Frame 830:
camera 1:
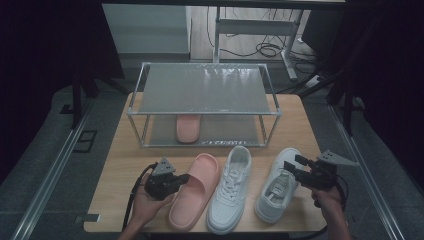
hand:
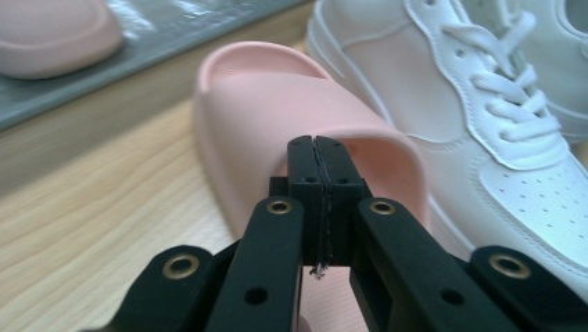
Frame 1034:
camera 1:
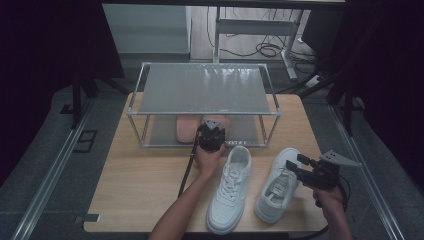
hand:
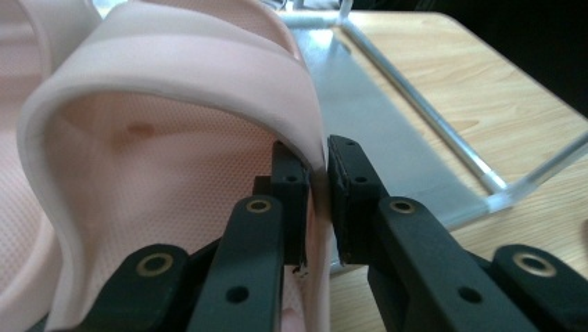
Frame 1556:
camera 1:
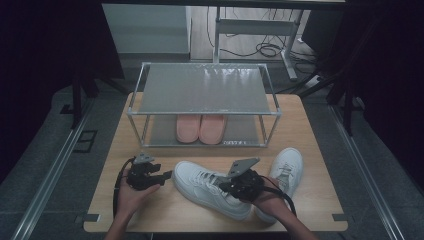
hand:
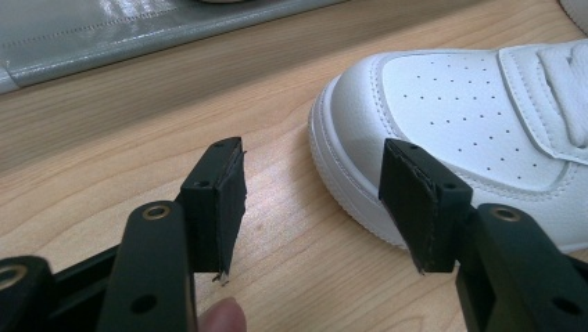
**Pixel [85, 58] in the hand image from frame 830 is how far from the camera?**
19.8 cm

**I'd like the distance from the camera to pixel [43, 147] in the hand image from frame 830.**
18.0 cm

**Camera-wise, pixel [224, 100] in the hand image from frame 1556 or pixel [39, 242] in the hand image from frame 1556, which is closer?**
Pixel [39, 242] in the hand image from frame 1556

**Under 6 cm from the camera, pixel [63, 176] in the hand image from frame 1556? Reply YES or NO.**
NO

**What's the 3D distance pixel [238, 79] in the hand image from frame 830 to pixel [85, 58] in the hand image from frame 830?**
11.4 cm

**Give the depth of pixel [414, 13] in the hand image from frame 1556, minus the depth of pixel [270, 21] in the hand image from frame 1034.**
9.2 cm

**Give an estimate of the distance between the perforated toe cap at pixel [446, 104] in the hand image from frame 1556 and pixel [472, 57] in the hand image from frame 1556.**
3.8 cm

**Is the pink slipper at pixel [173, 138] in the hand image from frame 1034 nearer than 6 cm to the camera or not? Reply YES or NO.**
NO

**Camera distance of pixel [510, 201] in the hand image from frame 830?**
14.7 cm

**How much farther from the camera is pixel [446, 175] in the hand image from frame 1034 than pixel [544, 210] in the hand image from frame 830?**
8.1 cm

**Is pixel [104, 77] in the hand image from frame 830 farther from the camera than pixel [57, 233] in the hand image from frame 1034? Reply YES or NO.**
YES

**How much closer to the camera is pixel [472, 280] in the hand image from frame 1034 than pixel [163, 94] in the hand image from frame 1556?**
11.4 cm

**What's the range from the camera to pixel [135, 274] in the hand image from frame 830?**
15.4 cm

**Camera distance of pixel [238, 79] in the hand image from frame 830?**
16.9 cm

